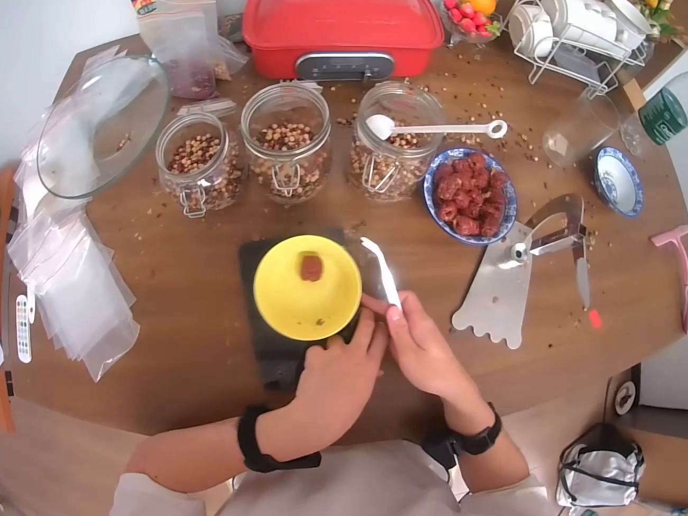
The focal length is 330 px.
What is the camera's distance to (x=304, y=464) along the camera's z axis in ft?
0.973

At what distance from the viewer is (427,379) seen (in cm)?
31.8

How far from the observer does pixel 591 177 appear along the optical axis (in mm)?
489

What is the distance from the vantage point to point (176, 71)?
42.1cm

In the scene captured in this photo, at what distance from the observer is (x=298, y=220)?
17.49 inches

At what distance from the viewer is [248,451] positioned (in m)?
0.270

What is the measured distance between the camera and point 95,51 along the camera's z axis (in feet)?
1.649

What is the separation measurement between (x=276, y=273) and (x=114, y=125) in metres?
0.425

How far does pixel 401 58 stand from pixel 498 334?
44.5 centimetres

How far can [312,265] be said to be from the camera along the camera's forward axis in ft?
1.302

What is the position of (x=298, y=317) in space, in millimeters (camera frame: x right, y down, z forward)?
(-56, 73, 395)

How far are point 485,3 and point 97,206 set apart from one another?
800 mm

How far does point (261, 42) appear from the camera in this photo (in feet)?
1.307

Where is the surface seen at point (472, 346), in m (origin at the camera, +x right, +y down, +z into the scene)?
(0.183, 0.129, 0.426)

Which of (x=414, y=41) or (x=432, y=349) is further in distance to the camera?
(x=414, y=41)

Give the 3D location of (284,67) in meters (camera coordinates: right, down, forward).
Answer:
(-0.091, -0.290, 0.430)

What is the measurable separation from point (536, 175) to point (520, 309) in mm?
240

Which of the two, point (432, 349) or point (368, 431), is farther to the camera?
point (368, 431)

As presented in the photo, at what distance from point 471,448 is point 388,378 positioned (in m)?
0.162

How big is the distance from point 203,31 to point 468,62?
1.623ft
